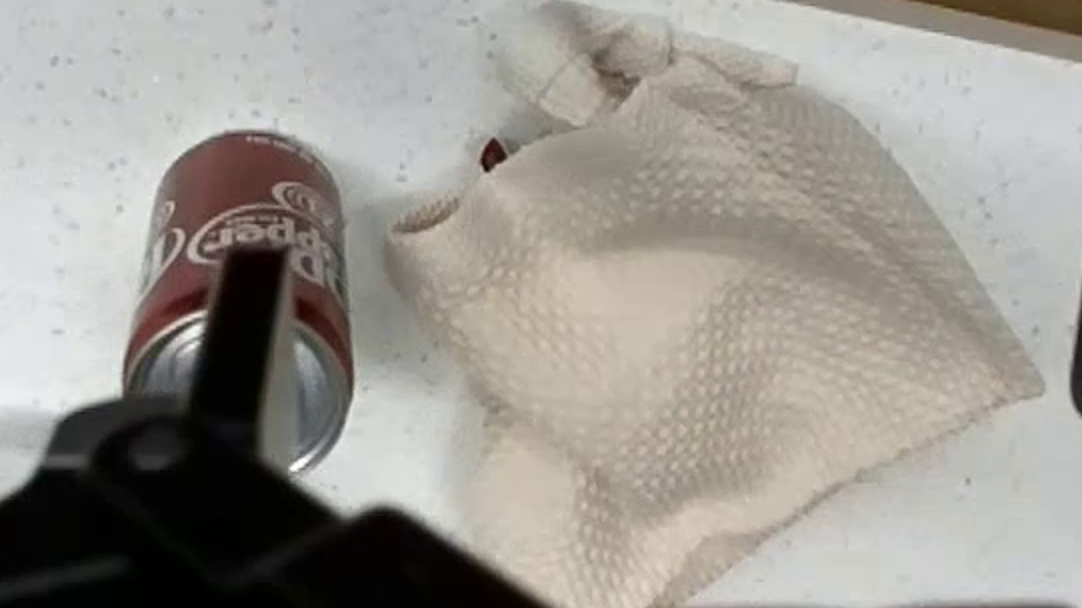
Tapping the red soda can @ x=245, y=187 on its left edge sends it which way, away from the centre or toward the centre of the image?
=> toward the centre
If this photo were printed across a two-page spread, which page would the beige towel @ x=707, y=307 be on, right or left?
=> right
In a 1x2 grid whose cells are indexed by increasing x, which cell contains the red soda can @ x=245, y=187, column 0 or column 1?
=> column 0
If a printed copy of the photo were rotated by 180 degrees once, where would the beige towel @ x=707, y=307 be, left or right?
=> left
